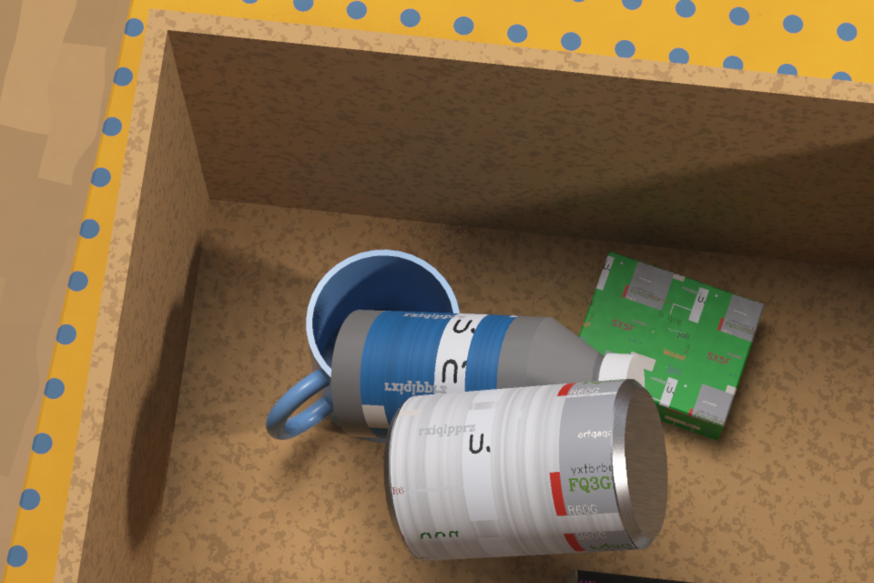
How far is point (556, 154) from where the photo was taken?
1119 mm

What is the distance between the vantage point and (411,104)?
1.08m

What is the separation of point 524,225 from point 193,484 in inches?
8.95

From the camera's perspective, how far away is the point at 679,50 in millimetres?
1269

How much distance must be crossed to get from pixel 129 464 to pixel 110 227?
21.5 centimetres

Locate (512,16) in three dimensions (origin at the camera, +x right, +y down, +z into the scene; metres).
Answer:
(0.043, -0.157, 1.275)

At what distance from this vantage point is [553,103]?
3.478 ft

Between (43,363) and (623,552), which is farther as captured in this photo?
(43,363)

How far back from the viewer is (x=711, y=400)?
1.17 metres

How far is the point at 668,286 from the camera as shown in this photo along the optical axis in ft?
3.90

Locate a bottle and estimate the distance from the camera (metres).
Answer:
(453,361), 1.030 metres

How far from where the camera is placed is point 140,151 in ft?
3.31

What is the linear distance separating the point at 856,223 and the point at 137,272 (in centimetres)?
38.4

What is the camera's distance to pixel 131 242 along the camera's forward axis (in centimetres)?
99.6

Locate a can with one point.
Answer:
[527, 471]

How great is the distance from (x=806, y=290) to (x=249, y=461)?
0.32 meters

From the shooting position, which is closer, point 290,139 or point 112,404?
point 112,404

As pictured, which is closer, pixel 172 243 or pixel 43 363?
pixel 172 243

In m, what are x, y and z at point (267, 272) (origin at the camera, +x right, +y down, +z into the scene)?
(-0.093, -0.010, 1.222)
